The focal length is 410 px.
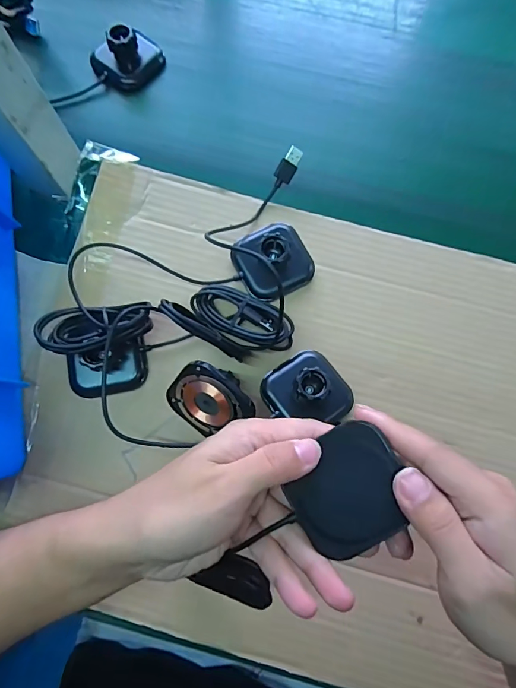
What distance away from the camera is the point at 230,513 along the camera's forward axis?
7.64 inches

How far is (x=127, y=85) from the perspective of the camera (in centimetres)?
40.0

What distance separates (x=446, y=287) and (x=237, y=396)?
200 millimetres

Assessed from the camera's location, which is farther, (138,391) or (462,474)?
(138,391)

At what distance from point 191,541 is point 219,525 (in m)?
0.015

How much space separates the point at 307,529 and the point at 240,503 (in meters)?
0.044

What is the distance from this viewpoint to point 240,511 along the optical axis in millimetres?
196

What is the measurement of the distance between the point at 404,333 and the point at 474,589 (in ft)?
0.658

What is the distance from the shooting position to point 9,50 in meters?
0.252

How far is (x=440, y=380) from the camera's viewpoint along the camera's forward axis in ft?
1.103

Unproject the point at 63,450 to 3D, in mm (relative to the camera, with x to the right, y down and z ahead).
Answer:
(-150, 82, 321)

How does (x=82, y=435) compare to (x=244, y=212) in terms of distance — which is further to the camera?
(x=244, y=212)

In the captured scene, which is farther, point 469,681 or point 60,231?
point 60,231

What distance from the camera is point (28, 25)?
40.4 centimetres

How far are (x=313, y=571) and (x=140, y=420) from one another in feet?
0.577

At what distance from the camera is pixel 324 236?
35.1 cm

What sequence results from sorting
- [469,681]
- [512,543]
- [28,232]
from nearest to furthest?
[512,543], [469,681], [28,232]

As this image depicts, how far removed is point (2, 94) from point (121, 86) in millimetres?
171

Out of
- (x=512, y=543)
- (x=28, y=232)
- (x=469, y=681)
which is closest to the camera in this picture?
(x=512, y=543)

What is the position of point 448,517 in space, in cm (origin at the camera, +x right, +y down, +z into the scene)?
(8.9, 8.2, 19.3)

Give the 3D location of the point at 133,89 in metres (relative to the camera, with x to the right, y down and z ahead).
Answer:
(-0.121, -0.246, 0.403)

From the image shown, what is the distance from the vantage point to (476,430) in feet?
1.059

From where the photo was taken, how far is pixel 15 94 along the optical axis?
0.266 meters
